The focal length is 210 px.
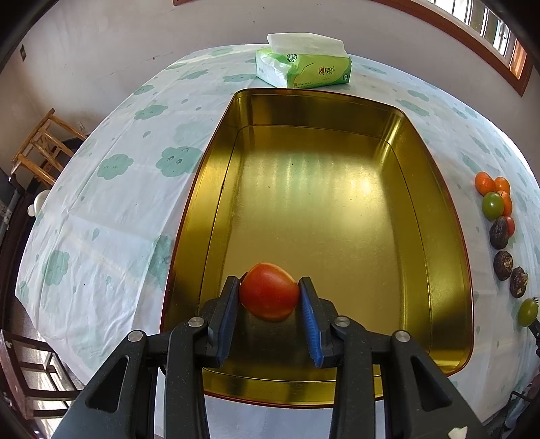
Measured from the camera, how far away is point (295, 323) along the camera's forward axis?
125mm

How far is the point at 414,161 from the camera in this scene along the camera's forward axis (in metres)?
0.154

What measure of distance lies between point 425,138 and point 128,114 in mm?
491

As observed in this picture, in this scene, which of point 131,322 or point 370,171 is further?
point 370,171

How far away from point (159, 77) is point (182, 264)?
50.1cm

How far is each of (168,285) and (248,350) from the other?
0.068 metres

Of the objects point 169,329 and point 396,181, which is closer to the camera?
point 169,329

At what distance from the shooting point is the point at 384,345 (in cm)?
6.5

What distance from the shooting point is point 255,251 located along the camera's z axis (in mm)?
149

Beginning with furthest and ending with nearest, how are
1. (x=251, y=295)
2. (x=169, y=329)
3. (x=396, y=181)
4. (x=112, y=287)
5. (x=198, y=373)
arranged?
(x=396, y=181), (x=112, y=287), (x=251, y=295), (x=169, y=329), (x=198, y=373)

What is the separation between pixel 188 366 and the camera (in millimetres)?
53

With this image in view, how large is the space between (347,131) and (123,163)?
0.273 metres

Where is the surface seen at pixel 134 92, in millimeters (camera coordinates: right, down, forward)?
(-306, -311, 321)

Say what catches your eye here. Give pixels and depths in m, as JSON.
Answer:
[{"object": "red tomato", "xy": [269, 292], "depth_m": 0.108}, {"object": "green tissue pack", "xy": [302, 60], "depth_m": 0.218}, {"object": "gold-lined toffee tin", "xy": [435, 209], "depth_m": 0.127}]

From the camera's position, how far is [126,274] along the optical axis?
0.142 meters

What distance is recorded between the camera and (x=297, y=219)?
0.160 m

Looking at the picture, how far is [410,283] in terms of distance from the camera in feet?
0.434

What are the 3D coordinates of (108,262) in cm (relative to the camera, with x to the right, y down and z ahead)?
(-14.6, 3.0, 14.7)
